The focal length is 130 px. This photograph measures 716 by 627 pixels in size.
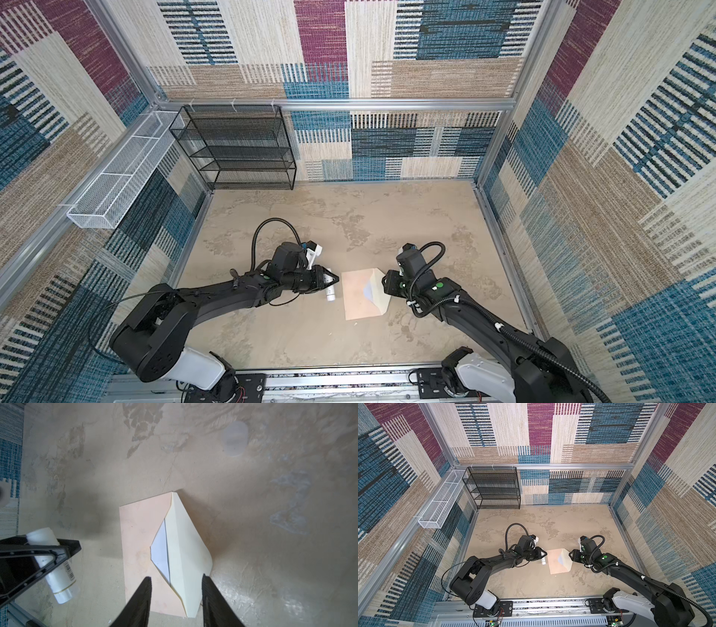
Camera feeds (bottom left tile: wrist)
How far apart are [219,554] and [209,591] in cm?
8.0

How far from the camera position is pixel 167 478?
0.626 ft

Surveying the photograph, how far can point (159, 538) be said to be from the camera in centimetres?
19.1

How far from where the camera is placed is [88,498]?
10.96 inches

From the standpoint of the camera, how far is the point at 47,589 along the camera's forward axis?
0.34 metres

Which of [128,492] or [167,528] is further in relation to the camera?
[128,492]

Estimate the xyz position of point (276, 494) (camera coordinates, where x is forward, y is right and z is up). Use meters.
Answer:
(0.132, 0.104, 0.018)

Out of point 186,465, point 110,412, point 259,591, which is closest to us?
point 259,591

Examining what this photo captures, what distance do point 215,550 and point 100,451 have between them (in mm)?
287

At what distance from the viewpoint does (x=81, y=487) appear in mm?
292

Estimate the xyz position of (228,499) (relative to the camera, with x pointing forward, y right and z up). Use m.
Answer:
(0.153, 0.061, 0.016)

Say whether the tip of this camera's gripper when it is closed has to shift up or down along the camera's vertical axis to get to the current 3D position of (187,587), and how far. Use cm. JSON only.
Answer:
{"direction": "down", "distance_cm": 4.2}

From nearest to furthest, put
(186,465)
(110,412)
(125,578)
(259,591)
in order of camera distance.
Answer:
(259,591) → (186,465) → (125,578) → (110,412)

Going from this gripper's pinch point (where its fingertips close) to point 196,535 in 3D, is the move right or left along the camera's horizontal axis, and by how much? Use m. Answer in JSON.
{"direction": "right", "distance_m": 0.027}

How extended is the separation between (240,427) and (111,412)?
0.833ft

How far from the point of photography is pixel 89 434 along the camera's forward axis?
28.7cm

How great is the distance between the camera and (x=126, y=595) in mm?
216

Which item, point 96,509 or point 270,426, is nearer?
point 270,426

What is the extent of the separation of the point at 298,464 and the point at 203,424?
118 millimetres

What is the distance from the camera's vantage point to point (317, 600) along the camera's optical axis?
11.6 cm

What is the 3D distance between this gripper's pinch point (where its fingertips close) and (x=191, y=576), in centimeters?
8.1

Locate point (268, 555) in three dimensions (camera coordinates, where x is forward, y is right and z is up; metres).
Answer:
(0.133, 0.097, -0.041)

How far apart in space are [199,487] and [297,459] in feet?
0.33

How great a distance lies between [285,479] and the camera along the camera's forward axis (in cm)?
12.9

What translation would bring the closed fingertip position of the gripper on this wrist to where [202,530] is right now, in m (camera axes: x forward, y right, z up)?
(0.070, 0.034, 0.029)

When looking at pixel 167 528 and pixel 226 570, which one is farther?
pixel 167 528

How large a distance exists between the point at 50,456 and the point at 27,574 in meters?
0.35
